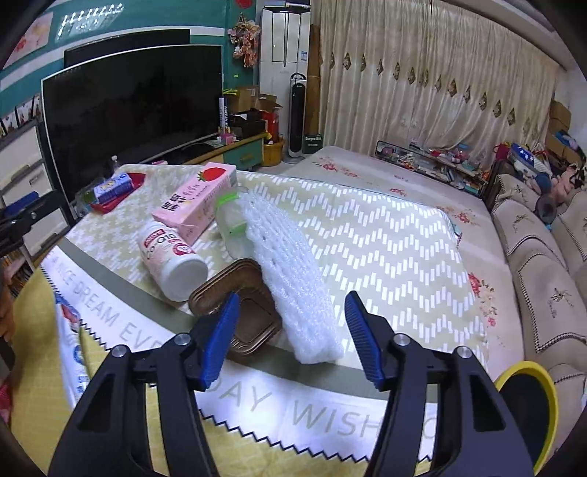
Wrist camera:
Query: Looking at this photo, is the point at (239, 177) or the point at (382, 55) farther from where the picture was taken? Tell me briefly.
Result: The point at (382, 55), by depth.
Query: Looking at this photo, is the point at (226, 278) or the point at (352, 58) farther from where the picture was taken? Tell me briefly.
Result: The point at (352, 58), by depth.
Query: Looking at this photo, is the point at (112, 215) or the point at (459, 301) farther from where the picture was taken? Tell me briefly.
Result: The point at (112, 215), by depth.
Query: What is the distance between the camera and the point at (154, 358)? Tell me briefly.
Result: Around 6.3 centimetres.
